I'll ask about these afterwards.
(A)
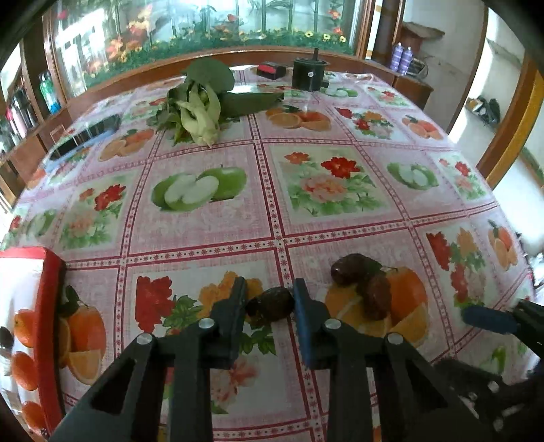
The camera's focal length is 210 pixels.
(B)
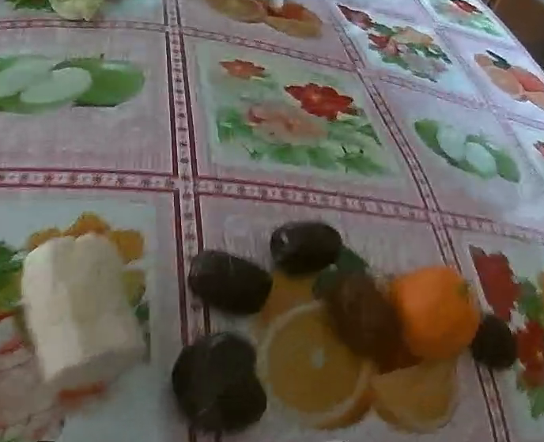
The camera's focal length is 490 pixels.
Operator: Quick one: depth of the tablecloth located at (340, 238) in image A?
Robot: Close to 5.8 inches.
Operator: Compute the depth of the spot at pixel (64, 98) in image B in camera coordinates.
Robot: Roughly 7.7 inches.
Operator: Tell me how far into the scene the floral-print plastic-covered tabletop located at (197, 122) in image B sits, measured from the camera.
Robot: About 8.3 inches.
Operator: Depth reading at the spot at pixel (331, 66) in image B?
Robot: About 11.3 inches from the camera.
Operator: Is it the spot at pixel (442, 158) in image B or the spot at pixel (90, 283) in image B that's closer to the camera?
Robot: Pretty sure it's the spot at pixel (90, 283) in image B.
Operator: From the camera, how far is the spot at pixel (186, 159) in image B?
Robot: It's roughly 7.6 inches from the lens.
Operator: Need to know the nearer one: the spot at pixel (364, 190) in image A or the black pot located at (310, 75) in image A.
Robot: I'd say the spot at pixel (364, 190) in image A.
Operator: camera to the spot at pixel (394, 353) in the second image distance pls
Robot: 6.6 inches, roughly.
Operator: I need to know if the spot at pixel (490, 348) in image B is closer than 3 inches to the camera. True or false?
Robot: False.
